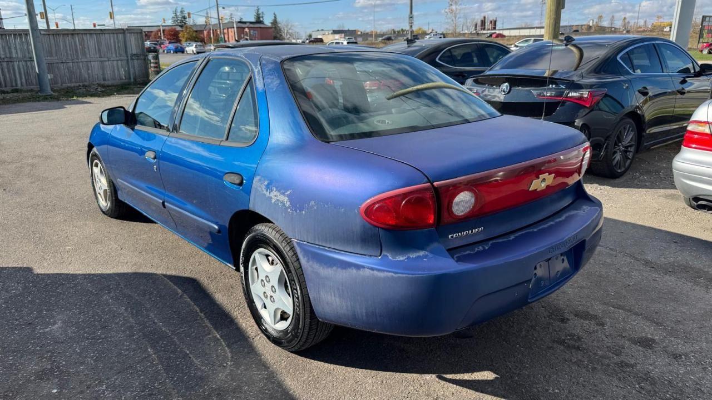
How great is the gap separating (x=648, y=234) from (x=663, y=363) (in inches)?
82.4

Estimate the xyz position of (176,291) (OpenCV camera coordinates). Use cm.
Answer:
(-123, 63, 359)

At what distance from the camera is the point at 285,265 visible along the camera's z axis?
262 centimetres

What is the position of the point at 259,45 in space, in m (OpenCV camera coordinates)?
(-0.72, -1.16, 3.94)

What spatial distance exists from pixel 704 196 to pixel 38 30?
1810 centimetres

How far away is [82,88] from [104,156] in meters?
16.0

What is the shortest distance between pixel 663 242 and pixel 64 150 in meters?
8.38

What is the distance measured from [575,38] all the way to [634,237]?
3.17 m

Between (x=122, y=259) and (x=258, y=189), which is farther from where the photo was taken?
(x=122, y=259)

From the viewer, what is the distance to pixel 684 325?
306 centimetres

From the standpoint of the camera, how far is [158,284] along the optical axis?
3.71 m

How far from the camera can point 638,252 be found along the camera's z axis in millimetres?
4141

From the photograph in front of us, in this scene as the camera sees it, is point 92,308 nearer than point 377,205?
No

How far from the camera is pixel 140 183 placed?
13.3 ft

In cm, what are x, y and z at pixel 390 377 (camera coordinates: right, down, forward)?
(17, 90, 266)

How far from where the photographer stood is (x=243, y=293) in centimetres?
308

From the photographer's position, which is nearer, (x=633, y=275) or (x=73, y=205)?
(x=633, y=275)

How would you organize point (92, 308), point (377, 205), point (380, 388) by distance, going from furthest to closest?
point (92, 308), point (380, 388), point (377, 205)

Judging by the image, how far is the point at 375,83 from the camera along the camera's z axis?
3.09m

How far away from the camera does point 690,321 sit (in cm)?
311

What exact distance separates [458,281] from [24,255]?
3756 millimetres

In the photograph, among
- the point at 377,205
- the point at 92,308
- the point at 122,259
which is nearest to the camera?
the point at 377,205

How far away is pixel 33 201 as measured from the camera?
574cm
